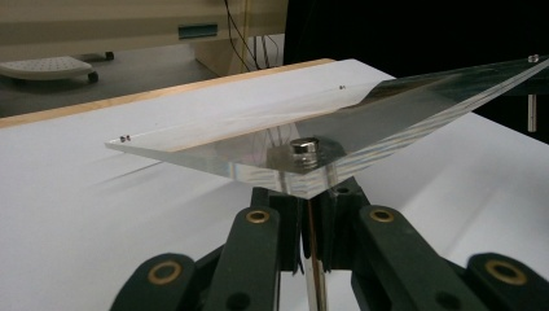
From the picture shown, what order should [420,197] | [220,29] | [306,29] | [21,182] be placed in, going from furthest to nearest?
[220,29]
[306,29]
[420,197]
[21,182]

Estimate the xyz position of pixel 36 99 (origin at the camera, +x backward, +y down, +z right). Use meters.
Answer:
(-1.353, -0.275, -1.155)

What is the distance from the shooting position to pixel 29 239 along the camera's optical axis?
20.6 centimetres

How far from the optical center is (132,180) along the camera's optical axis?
0.862ft

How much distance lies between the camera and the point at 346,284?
20.8cm

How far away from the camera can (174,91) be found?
418mm

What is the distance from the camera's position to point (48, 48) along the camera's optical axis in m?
1.072

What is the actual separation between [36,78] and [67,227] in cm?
160.8

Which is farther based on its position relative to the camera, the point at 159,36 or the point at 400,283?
the point at 159,36

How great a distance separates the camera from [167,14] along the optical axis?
49.40 inches

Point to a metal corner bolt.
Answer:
(304, 148)

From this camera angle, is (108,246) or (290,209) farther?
(108,246)

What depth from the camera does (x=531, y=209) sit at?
11.81 inches

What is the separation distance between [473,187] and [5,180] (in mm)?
468

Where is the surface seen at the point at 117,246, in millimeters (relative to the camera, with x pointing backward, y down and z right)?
(-210, 68, -118)

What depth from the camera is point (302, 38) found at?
128.0cm

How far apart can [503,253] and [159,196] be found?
311 millimetres

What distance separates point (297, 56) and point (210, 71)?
715 millimetres
